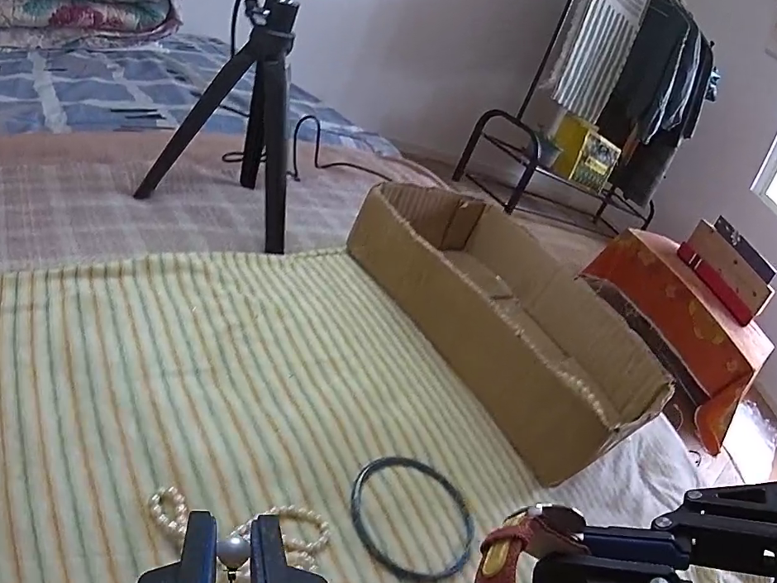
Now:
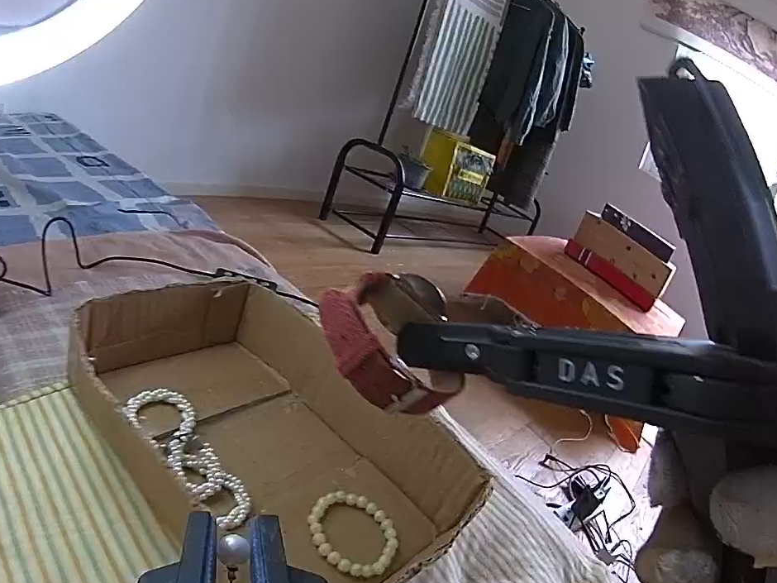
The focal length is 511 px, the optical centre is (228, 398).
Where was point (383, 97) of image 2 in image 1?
[525, 74]
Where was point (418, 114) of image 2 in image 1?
[557, 97]
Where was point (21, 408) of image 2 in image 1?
[311, 260]
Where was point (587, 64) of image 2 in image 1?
[714, 78]
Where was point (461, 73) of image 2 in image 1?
[599, 64]
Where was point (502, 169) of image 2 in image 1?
[626, 163]
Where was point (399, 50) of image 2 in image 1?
[541, 32]
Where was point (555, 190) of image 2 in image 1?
[669, 196]
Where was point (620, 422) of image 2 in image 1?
[708, 428]
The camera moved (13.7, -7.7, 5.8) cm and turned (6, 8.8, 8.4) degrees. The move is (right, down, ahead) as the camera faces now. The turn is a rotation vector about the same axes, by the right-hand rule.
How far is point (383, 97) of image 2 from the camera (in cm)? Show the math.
In image 1: (525, 74)
Lens distortion: too large to triangulate
Depth by eye ~ 196.1 cm
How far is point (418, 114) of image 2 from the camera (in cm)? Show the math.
In image 1: (557, 97)
Lens distortion: too large to triangulate
Depth by eye ~ 163.7 cm
